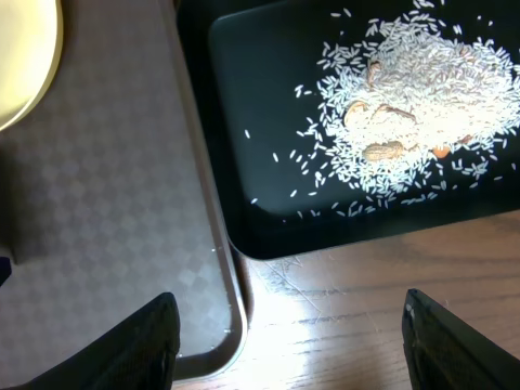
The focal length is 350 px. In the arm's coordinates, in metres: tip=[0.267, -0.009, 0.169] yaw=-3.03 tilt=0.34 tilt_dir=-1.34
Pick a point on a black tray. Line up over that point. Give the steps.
Black tray: at (251, 39)
Spot straight below the gripper: (294, 217)
Error right in the image ~ -0.032 m
Error up in the image ~ 0.133 m
Image right, in the arm's axes = (cos(yaw), sin(yaw)) = (cos(-3.03), sin(-3.03)) = (-0.994, -0.111)
Image up, in the arm's axes = (-sin(yaw), cos(yaw)) = (0.111, -0.994)
Move = error right * image right + error up * image up = -0.032 * (-0.994, -0.111) + 0.133 * (0.111, -0.994) = (0.047, -0.129) m
Target = tip + move = (0.267, -0.009) + (0.047, -0.129) = (0.314, -0.138) m
Length of the move = sqrt(0.047**2 + (-0.129)**2) = 0.137 m
Lined up to begin with (within 0.02 m)? 0.137 >= 0.02, so no
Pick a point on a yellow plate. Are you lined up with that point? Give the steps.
Yellow plate: at (1, 34)
Spot straight below the gripper: (294, 217)
Error right in the image ~ -0.225 m
Error up in the image ~ 0.139 m
Image right, in the arm's axes = (cos(yaw), sin(yaw)) = (cos(-3.03), sin(-3.03)) = (-0.994, -0.111)
Image up, in the arm's axes = (-sin(yaw), cos(yaw)) = (0.111, -0.994)
Move = error right * image right + error up * image up = -0.225 * (-0.994, -0.111) + 0.139 * (0.111, -0.994) = (0.239, -0.113) m
Target = tip + move = (0.267, -0.009) + (0.239, -0.113) = (0.506, -0.122) m
Length of the move = sqrt(0.239**2 + (-0.113)**2) = 0.264 m
Lined up (within 0.02 m)? 0.264 >= 0.02, so no
